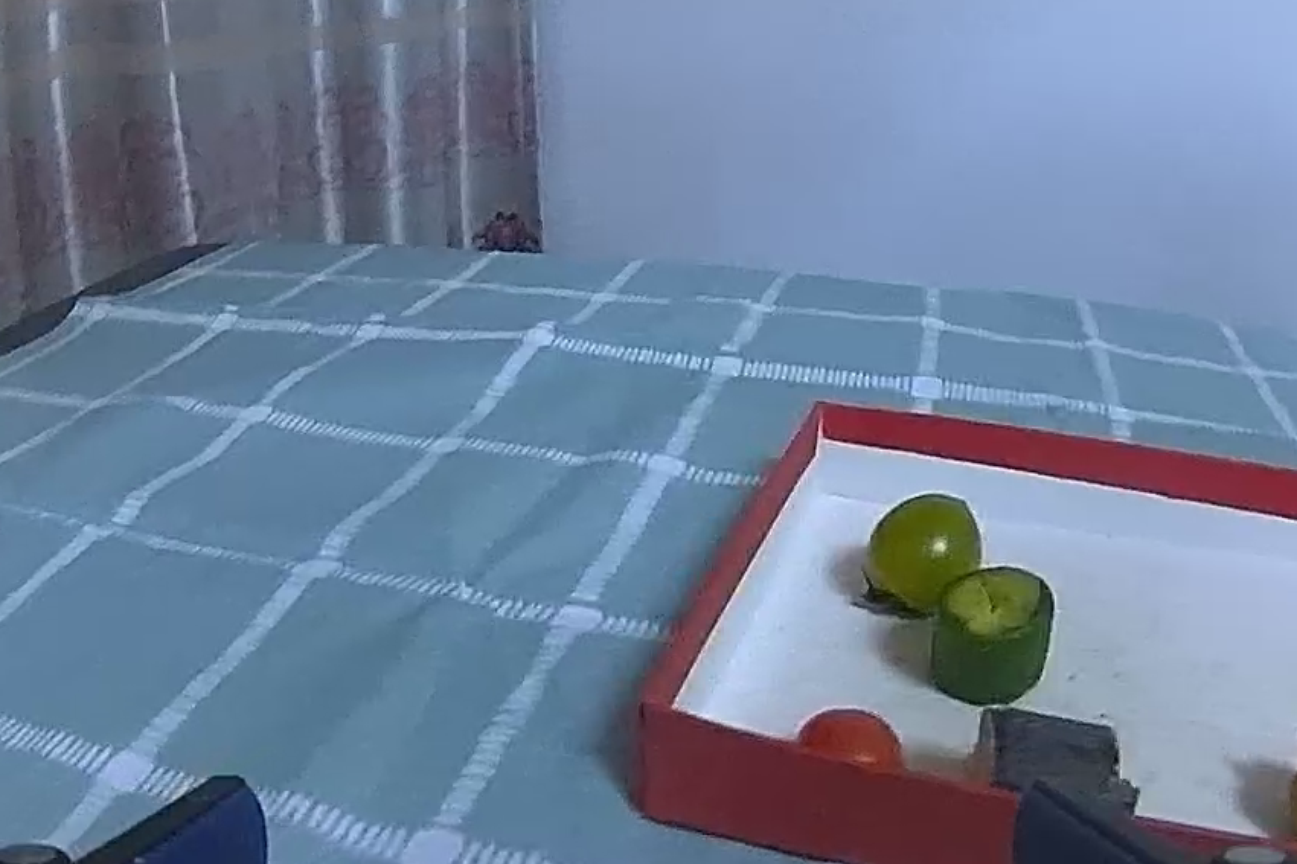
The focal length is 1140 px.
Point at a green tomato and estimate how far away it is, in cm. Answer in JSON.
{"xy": [921, 541], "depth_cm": 31.3}
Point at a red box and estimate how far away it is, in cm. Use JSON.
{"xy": [710, 774], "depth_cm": 23.9}
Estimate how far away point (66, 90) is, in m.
0.862
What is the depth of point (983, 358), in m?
0.524
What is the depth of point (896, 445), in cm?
38.4
